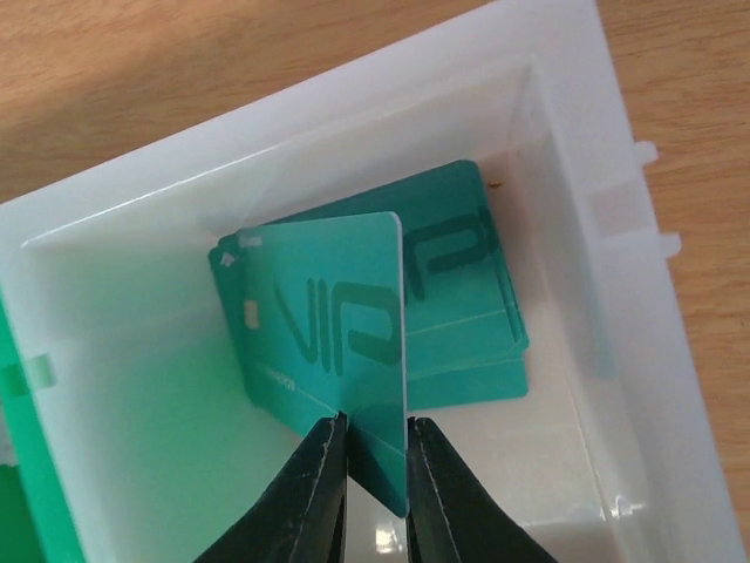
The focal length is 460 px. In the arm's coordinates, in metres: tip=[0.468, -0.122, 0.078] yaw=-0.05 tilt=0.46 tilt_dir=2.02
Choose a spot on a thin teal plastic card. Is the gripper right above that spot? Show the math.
Thin teal plastic card: at (340, 341)
Spot straight below the gripper: (374, 441)
Error right in the picture ≈ -0.009 m
Error up in the picture ≈ 0.020 m
Picture right, in the arm's axes = (cos(yaw), sin(yaw)) = (cos(-0.05), sin(-0.05)) = (0.999, -0.050)
Picture up, in the arm's axes = (-sin(yaw), cos(yaw)) = (0.050, 0.999)
Move = error right · picture right + error up · picture up = -0.009 · (0.999, -0.050) + 0.020 · (0.050, 0.999) = (-0.008, 0.020) m
Goal = tip + move = (0.468, -0.122) + (-0.008, 0.020) = (0.460, -0.102) m
Length of the move = √((-0.008)² + 0.020²) = 0.022 m
Lined up (within 0.02 m)? 0.022 ≥ 0.02, so no
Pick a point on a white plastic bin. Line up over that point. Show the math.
White plastic bin: at (129, 411)
Spot straight below the gripper: (374, 441)
Error right in the picture ≈ -0.057 m
Error up in the picture ≈ 0.002 m
Picture right, in the arm's axes = (cos(yaw), sin(yaw)) = (cos(-0.05), sin(-0.05)) = (0.999, -0.050)
Picture up, in the arm's axes = (-sin(yaw), cos(yaw)) = (0.050, 0.999)
Move = error right · picture right + error up · picture up = -0.057 · (0.999, -0.050) + 0.002 · (0.050, 0.999) = (-0.057, 0.005) m
Goal = tip + move = (0.468, -0.122) + (-0.057, 0.005) = (0.411, -0.117) m
Length of the move = √((-0.057)² + 0.005²) = 0.057 m
Lined up before the move (within 0.02 m)? 0.057 ≥ 0.02, so no
